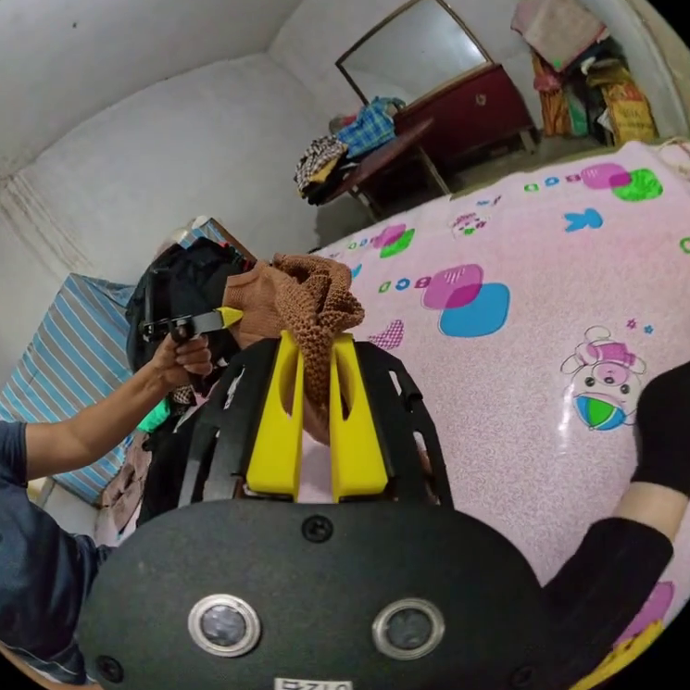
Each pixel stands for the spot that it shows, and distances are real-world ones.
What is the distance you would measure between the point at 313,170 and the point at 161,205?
5.398ft

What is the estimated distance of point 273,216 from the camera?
2822 millimetres

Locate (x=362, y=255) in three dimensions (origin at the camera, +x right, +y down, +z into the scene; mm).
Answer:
(79, -375, 1059)

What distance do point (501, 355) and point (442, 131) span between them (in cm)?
346.8

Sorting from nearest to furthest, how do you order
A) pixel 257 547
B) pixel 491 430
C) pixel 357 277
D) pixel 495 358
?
pixel 257 547 < pixel 491 430 < pixel 495 358 < pixel 357 277

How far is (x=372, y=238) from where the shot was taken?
3.577 ft

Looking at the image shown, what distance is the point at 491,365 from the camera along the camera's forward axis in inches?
16.81

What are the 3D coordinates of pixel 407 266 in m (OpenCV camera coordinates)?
(0.199, -0.244, 0.790)

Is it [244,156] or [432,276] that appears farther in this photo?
[244,156]

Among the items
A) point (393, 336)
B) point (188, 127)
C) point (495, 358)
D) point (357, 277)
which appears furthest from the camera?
point (188, 127)

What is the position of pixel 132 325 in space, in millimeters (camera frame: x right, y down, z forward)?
(-1229, -97, 1202)

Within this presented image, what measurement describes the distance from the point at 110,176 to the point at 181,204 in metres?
0.91

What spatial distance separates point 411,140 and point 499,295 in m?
1.97

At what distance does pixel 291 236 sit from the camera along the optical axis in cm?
296.5

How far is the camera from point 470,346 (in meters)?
0.48

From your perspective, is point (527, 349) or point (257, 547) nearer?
point (257, 547)

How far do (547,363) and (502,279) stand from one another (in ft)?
0.77

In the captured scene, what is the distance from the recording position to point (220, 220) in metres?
2.45

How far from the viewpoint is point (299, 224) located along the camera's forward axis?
3026mm

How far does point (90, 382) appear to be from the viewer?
1.22 meters

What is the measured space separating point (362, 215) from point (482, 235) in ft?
10.02

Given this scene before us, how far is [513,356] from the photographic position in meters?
0.41

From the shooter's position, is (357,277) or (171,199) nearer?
(357,277)
